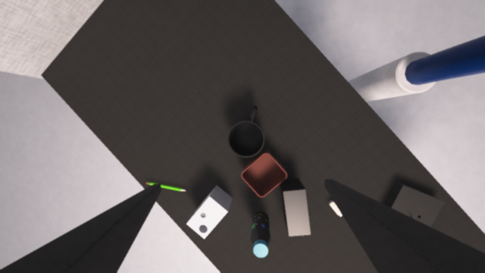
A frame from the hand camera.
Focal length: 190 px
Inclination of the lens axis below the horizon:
82°
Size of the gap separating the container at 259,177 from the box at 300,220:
0.8 centimeters
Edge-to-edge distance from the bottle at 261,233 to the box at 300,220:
4.0 centimeters
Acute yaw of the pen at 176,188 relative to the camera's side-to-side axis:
10°
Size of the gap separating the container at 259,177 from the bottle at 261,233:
5.9 centimeters
